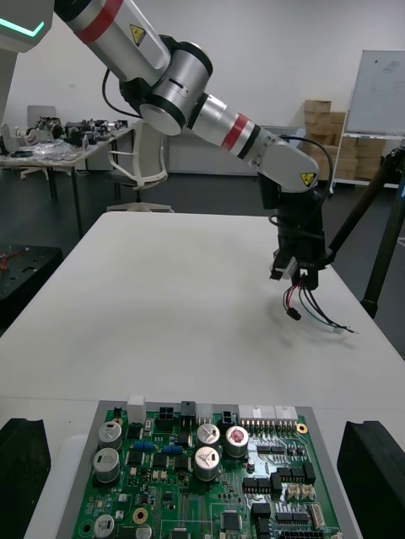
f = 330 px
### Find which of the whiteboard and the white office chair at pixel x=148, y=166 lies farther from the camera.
The whiteboard.

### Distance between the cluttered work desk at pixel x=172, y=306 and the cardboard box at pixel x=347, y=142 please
Approximately 452.2 centimeters.

